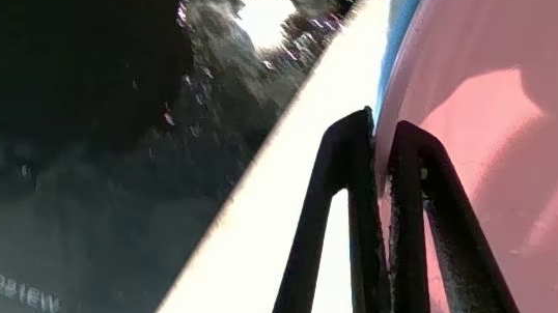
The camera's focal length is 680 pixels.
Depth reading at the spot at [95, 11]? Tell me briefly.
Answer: Estimated at 0.168m.
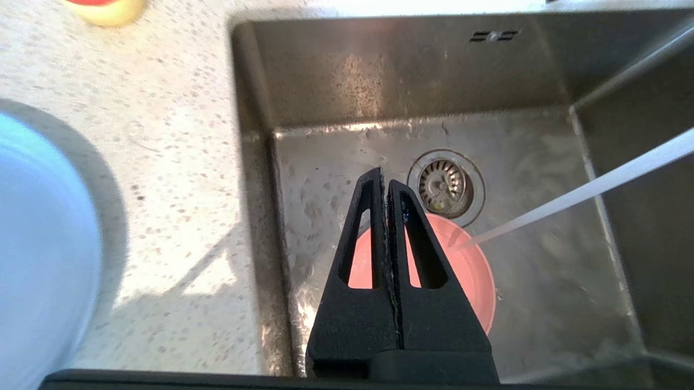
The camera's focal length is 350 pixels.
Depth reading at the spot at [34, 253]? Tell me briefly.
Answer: Estimated at 0.216m.
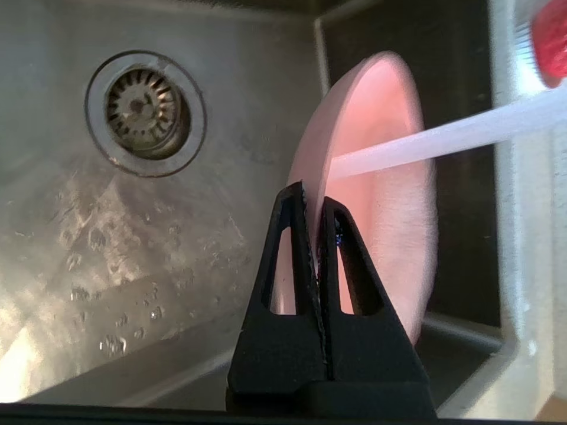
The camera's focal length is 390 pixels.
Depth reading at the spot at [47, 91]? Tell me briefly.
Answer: Estimated at 0.315m.
